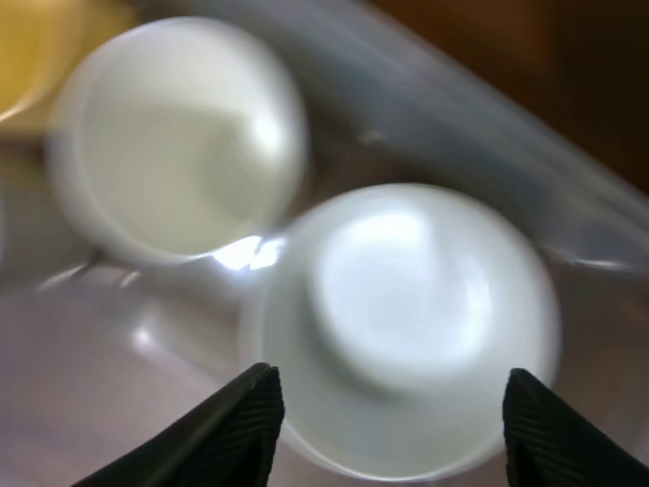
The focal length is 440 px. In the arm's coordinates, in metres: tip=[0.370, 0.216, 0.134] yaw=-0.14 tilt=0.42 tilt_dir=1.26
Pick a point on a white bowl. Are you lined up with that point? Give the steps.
White bowl: pixel (208, 79)
Where the gripper would land: (370, 315)
Gap right in the image ≈ -0.056 m
Gap up in the image ≈ 0.089 m
Image right, in the arm's axes = (cos(yaw), sin(yaw)) = (cos(-0.14), sin(-0.14)) = (0.990, -0.140)
Image up, in the arm's axes = (-sin(yaw), cos(yaw)) = (0.140, 0.990)
Move = gap right × image right + gap up × image up = -0.056 × (0.990, -0.140) + 0.089 × (0.140, 0.990) = (-0.043, 0.096) m
New position = tip + move = (0.370, 0.216) + (-0.043, 0.096) = (0.327, 0.312) m
Length of the move = √((-0.043)² + 0.096²) = 0.105 m
Lined up (within 0.02 m)? 0.105 ≥ 0.02, so no
